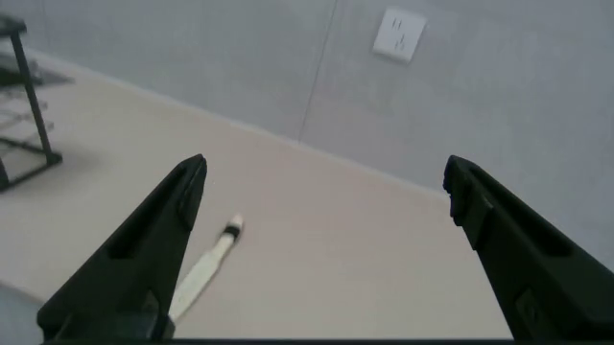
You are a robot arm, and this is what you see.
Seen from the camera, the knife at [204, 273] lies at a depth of 0.395 meters.
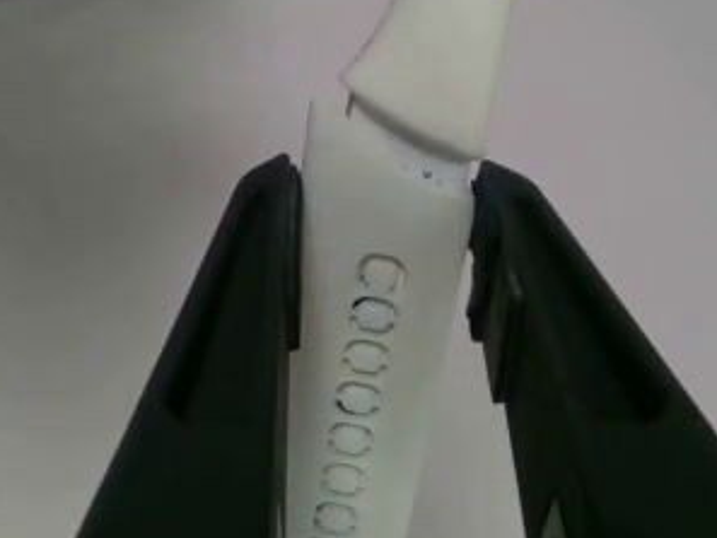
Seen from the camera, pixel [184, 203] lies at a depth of 0.317 meters.
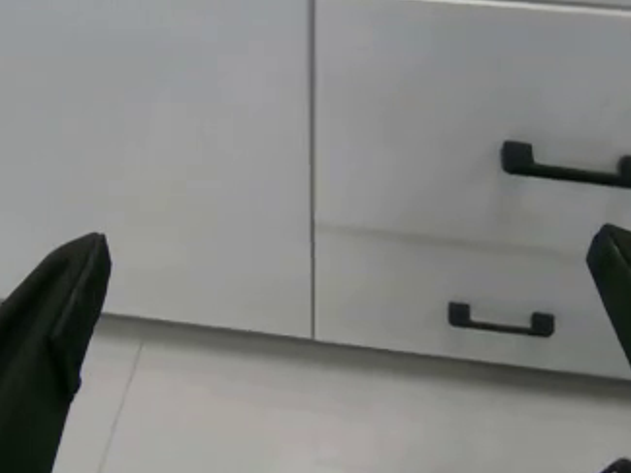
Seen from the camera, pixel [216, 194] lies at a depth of 0.551 meters.
